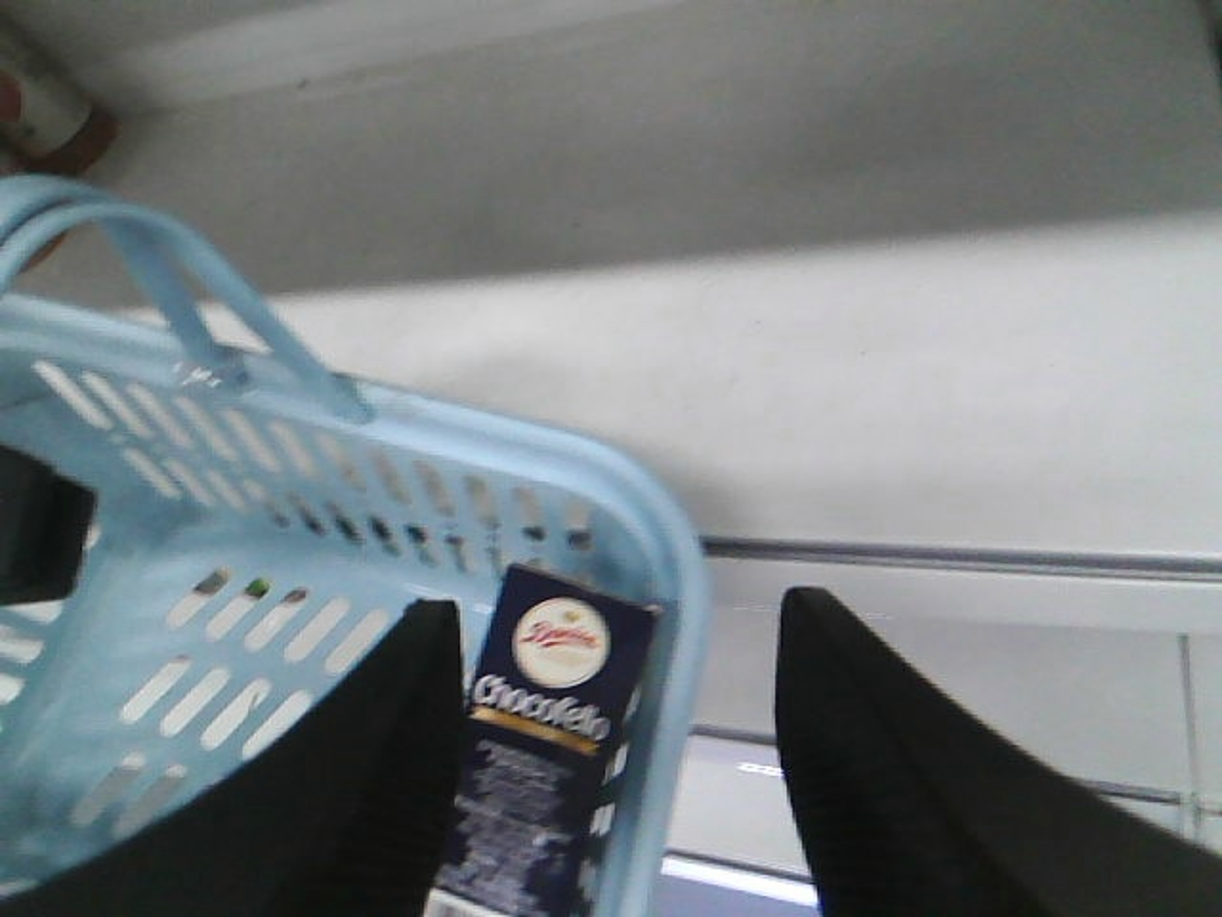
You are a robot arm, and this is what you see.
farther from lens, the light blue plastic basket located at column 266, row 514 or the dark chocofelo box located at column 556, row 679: the light blue plastic basket
